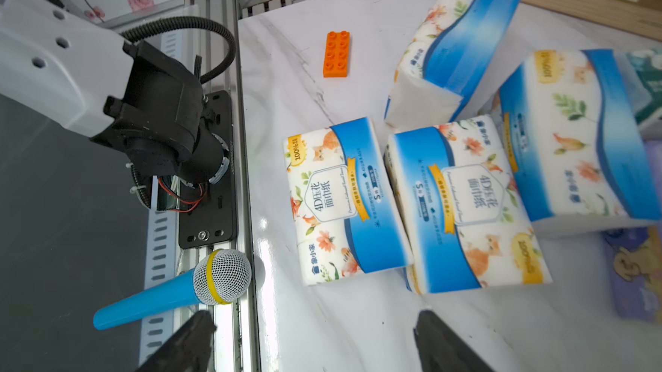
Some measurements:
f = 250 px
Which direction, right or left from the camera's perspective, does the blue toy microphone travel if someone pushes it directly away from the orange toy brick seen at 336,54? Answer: Left.
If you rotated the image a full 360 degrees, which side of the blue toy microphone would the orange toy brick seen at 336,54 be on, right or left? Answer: Right.
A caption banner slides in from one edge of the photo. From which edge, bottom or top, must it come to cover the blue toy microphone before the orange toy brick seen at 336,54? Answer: Bottom.
